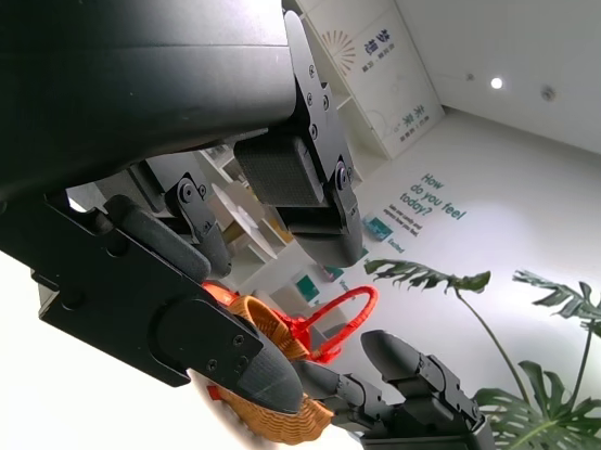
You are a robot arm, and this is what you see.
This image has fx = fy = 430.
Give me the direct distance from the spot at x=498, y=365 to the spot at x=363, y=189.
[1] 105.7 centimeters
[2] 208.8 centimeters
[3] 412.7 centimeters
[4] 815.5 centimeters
2

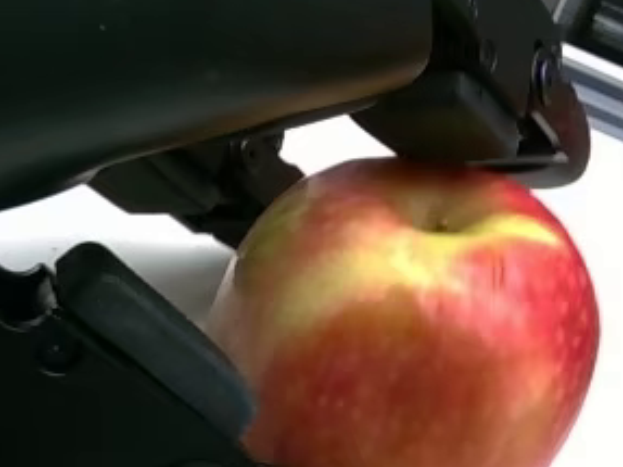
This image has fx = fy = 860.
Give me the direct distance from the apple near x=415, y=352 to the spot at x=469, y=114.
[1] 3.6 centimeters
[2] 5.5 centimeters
1

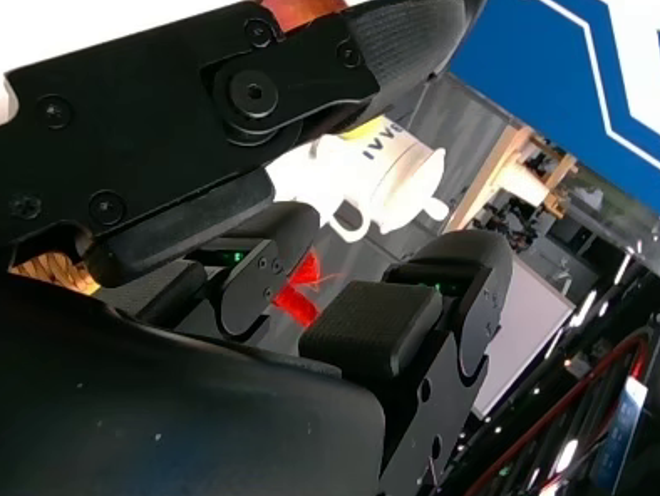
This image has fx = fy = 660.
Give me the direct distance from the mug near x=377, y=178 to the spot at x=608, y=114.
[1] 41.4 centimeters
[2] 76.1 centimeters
2

